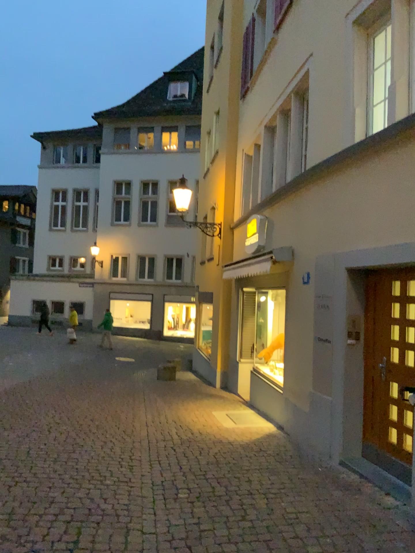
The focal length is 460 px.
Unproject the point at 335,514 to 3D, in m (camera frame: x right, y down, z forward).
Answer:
(0.96, 1.83, 3.44)

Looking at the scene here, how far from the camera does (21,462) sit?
4152mm

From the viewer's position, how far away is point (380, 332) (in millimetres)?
4641

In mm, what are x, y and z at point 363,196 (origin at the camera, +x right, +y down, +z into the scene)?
(1559, -736, 4574)

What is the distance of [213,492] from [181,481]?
1.18 feet

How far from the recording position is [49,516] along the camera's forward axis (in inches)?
126

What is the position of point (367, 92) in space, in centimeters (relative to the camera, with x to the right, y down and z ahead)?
(167, -184, 476)

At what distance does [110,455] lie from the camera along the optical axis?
4602 mm

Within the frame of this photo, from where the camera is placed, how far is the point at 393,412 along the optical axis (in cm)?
443

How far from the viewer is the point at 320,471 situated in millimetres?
4410

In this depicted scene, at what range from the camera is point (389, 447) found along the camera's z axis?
14.6ft

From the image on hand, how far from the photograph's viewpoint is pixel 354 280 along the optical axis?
4.97 m

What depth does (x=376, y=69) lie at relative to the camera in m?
4.68

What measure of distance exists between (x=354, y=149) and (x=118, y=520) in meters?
3.95
